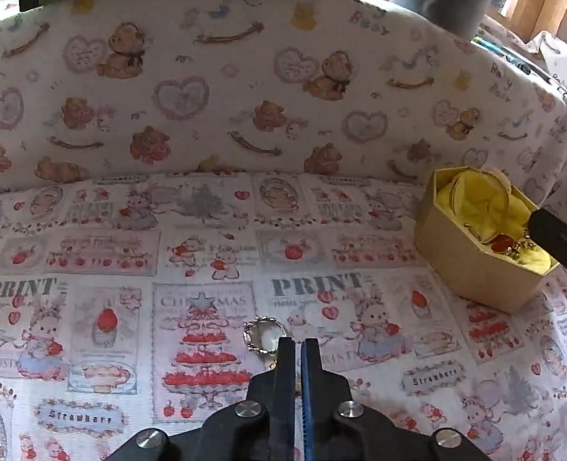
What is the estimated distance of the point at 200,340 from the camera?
14.1 cm

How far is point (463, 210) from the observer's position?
0.23 meters

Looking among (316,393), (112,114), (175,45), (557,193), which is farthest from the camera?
(557,193)

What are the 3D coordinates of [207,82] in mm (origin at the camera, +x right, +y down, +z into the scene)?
(-48, -95, 181)

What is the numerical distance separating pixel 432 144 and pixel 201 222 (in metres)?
0.20

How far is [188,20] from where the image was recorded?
0.15 m

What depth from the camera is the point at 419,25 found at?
0.557 feet

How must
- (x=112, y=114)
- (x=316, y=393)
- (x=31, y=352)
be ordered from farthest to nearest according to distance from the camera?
1. (x=112, y=114)
2. (x=31, y=352)
3. (x=316, y=393)

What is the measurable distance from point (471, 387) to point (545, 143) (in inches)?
11.64

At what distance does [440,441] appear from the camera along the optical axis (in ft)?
0.18

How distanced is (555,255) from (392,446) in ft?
0.42

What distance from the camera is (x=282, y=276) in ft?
0.58

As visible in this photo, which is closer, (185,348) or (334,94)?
(185,348)

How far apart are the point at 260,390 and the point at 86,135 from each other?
0.649ft

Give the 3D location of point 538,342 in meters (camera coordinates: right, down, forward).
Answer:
(0.186, 0.076, 0.163)

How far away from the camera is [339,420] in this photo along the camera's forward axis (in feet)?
0.22

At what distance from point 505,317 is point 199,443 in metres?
0.21

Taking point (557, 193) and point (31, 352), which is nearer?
point (31, 352)

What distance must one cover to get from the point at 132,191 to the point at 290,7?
0.16m

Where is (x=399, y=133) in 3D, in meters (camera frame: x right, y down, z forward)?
(0.092, -0.080, 0.234)

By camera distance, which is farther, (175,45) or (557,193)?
(557,193)

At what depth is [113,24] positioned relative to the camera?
0.14 meters

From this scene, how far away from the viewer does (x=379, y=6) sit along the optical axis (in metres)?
0.16
